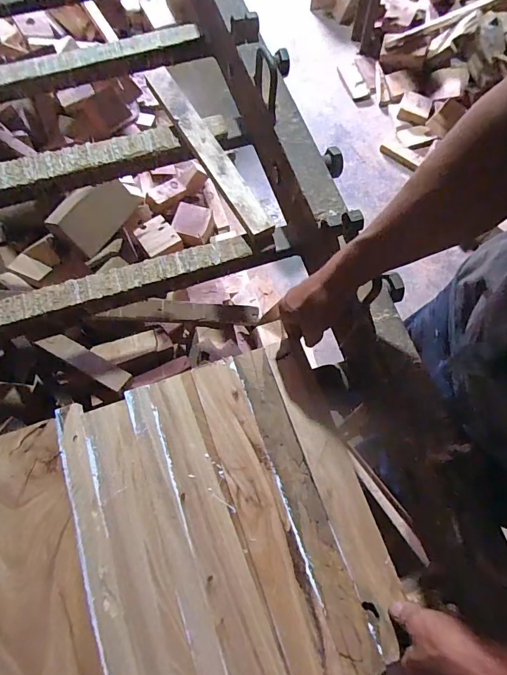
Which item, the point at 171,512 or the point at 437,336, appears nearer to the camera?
the point at 171,512

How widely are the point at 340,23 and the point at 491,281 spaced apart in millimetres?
2002

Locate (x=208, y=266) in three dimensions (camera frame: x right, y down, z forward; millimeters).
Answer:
(-72, -112, 635)

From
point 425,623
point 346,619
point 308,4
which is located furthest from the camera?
point 308,4

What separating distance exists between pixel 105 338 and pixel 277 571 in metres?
0.795

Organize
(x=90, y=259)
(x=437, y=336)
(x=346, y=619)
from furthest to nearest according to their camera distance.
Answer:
(x=90, y=259) > (x=437, y=336) > (x=346, y=619)

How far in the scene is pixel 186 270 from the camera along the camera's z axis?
2.064 ft

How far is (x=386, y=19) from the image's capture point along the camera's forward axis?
1.758 m

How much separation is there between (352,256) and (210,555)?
15.28 inches

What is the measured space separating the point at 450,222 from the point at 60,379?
2.907 feet

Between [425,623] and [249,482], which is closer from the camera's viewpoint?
[425,623]

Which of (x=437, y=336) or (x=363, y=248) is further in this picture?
(x=437, y=336)

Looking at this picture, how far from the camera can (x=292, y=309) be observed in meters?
0.493

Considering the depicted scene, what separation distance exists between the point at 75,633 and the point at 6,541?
13.4 cm

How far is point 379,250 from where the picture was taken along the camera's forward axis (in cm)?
42.2

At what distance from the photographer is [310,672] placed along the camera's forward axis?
44.0 cm

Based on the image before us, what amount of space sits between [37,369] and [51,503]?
543 mm

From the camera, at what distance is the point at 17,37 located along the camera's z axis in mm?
1403

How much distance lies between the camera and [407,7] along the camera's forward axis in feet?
5.775

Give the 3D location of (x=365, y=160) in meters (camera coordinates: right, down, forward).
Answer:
(0.468, -0.738, 1.665)

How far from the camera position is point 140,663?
0.442m

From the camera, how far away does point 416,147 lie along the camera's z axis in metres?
1.675

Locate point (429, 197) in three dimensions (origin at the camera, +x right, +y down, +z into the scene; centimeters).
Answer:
(16.3, -12.9, 36.9)
